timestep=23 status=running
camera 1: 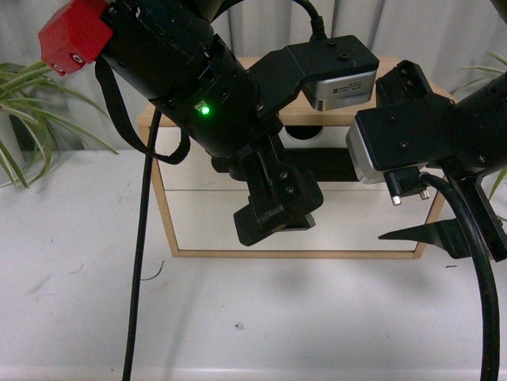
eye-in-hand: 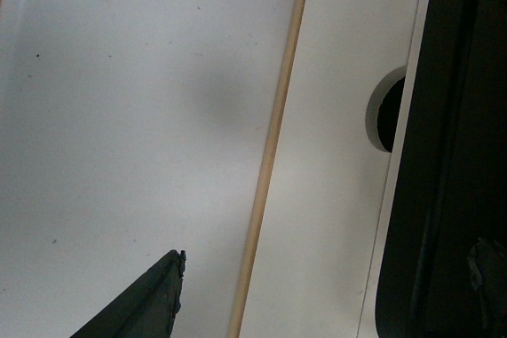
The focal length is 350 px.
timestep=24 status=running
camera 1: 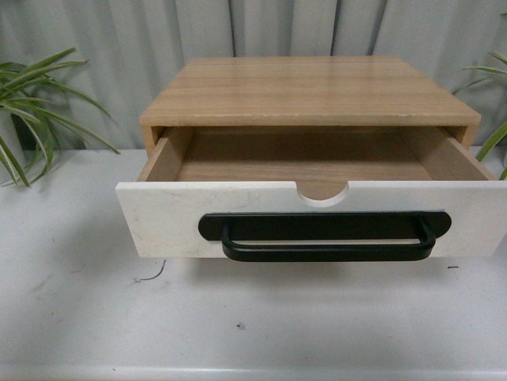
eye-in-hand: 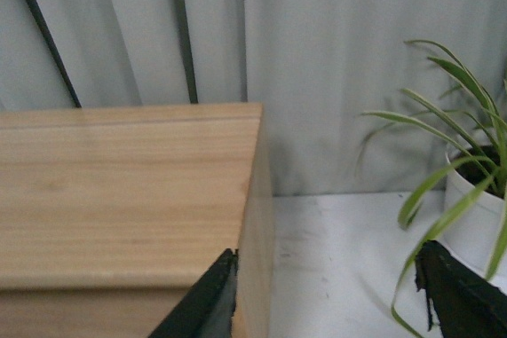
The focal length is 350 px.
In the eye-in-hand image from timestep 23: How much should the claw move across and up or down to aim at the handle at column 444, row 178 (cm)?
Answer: 3.6 right, 2.0 up
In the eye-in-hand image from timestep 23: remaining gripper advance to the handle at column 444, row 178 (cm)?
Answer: 0.8
